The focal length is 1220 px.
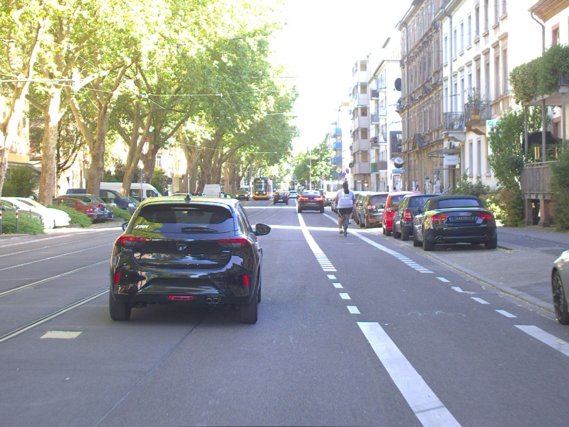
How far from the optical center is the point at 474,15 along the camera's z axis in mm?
68292

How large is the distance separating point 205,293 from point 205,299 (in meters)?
0.17

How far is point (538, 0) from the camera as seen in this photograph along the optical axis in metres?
52.5

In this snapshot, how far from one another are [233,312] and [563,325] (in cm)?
420

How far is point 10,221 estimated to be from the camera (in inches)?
1804

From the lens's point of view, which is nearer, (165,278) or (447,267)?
(165,278)

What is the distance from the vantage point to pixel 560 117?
149 feet

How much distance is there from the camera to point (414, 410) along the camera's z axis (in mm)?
8465

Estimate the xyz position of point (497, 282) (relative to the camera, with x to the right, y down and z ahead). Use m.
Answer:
(3.72, 1.20, 21.36)

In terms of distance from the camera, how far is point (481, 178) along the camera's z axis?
65952 millimetres

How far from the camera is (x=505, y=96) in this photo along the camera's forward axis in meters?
58.4

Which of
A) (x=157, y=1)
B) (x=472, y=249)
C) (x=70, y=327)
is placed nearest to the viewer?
(x=70, y=327)

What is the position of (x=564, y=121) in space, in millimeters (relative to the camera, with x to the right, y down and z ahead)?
(10277, -3370, 44941)

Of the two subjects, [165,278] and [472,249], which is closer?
[165,278]

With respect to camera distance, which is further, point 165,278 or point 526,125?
point 526,125

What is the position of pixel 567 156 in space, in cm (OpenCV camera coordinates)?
(992, -197, 4292)

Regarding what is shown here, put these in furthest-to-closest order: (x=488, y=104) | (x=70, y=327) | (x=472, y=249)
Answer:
(x=488, y=104)
(x=472, y=249)
(x=70, y=327)

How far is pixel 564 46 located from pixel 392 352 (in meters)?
35.2

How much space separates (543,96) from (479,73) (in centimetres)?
2581

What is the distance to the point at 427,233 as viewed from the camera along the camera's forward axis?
33.6 metres

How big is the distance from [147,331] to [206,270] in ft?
2.95

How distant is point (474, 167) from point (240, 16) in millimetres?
15978

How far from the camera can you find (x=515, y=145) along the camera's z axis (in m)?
45.3
